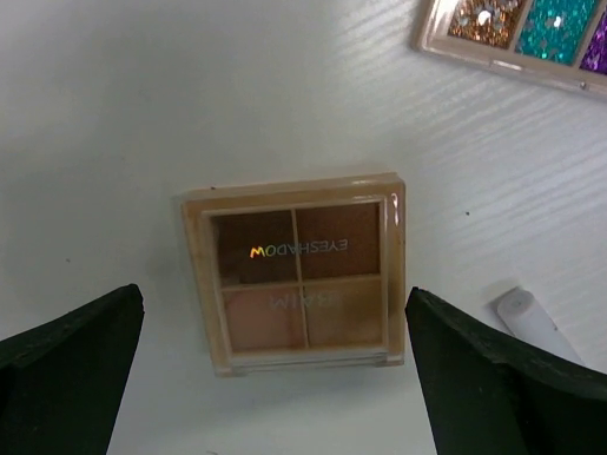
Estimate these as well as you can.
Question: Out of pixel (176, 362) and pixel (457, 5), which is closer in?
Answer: pixel (457, 5)

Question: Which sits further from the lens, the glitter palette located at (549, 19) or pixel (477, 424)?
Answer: the glitter palette located at (549, 19)

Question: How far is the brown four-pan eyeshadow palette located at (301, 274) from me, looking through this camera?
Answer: roughly 15.0 centimetres

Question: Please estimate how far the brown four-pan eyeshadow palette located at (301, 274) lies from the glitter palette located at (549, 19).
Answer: roughly 10.0 centimetres

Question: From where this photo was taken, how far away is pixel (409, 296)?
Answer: roughly 15.3 centimetres

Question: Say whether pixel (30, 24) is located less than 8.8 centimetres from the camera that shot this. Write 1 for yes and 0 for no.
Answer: 0

